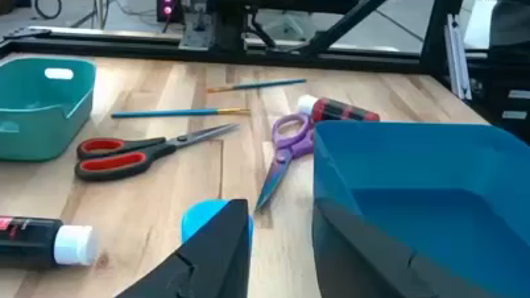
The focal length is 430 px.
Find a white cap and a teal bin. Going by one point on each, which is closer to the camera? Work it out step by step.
White cap: pixel (77, 245), depth ≈ 28.4 cm
Teal bin: pixel (33, 124), depth ≈ 38.7 cm
Compare the depths: 28.4 < 38.7
Answer: white cap
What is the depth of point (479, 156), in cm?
40.5
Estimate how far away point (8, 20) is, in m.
4.229
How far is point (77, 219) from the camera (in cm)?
34.5
